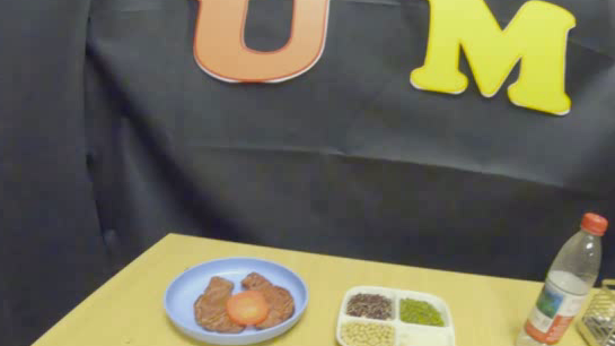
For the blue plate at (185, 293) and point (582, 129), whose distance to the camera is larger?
Point (582, 129).
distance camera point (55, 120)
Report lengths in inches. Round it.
About 26 in.
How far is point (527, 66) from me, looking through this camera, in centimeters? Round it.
About 64 cm.
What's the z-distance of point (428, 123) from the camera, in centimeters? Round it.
About 69 cm.
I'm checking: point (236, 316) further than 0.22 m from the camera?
Yep.
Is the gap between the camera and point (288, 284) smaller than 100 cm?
Yep.
